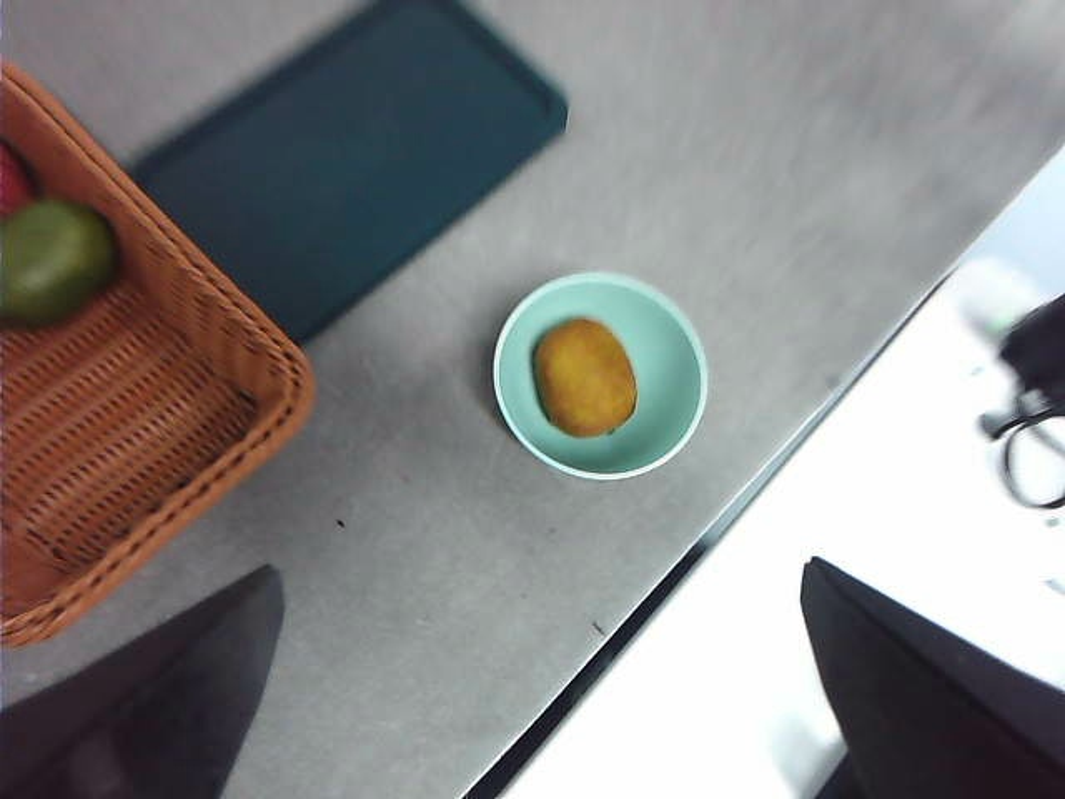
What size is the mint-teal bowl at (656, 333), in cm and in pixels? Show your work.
Physical span ≈ 12.2 cm
Opposite edges: (493, 376), (708, 376)
Span in pixels = 708 − 493 = 215 px
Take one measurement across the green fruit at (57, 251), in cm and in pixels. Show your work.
Physical span ≈ 6.5 cm
Opposite edges: (57, 200), (57, 322)
Span in pixels = 322 − 200 = 122 px
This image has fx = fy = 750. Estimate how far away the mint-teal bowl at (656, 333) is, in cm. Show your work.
Depth = focal length × physical span / span in pixels = 750 × 12.2 / 215 = 42.6 cm
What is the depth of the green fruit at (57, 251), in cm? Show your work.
Depth = focal length × physical span / span in pixels = 750 × 6.5 / 122 = 40.0 cm
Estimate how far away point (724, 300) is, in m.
0.506
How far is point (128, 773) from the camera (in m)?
0.085
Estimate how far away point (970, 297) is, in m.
0.522
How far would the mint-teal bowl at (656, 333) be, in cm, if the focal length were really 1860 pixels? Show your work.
Depth = focal length × physical span / span in pixels = 1860 × 12.2 / 215 = 105.5 cm
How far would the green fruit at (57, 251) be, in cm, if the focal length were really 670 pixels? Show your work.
Depth = focal length × physical span / span in pixels = 670 × 6.5 / 122 = 35.7 cm
